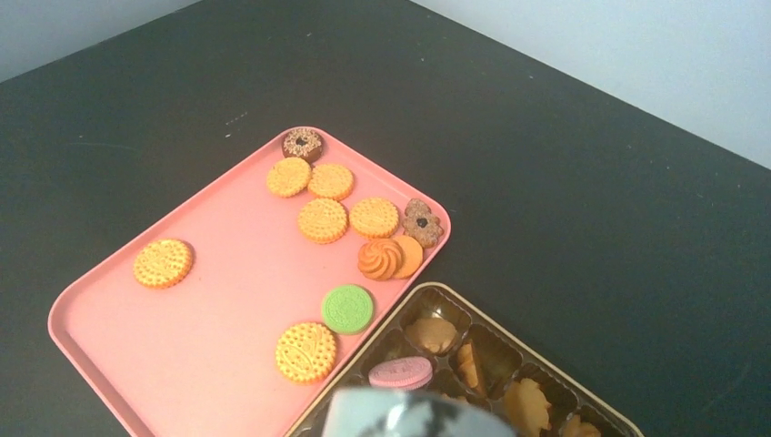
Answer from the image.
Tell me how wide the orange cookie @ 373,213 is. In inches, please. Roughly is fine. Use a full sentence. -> The orange cookie @ 373,213 measures 2 inches across.
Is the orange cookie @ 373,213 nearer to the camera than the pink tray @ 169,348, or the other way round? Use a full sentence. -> Of the two, the pink tray @ 169,348 and the orange cookie @ 373,213, the one nearest the camera is the pink tray.
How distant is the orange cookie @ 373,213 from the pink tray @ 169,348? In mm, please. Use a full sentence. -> The direct distance between the pink tray @ 169,348 and the orange cookie @ 373,213 works out to 207 millimetres.
